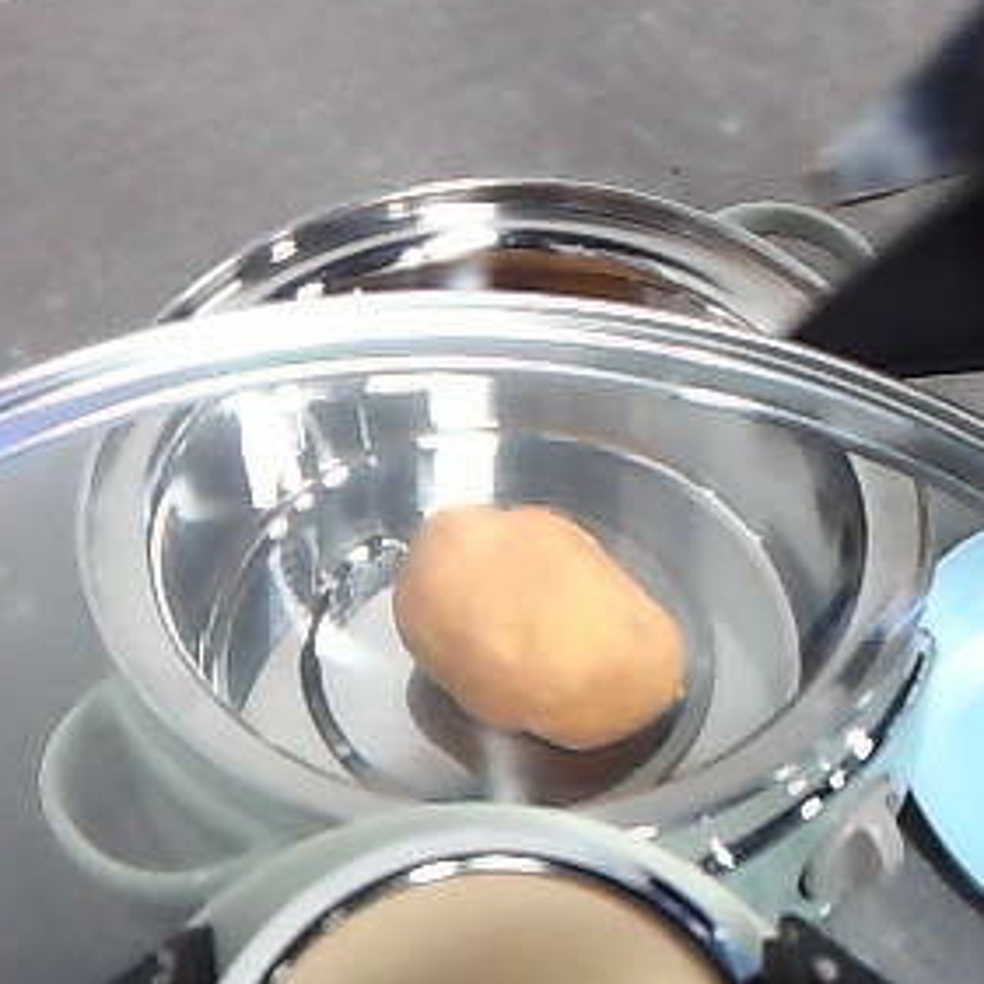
**Planning a pinch grasp on the potato: how wide is it? (Unit: cm) Format: JSON**
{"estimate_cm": 6}

**What's the overall length of the potato? (Unit: cm) Format: JSON**
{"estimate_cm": 9}

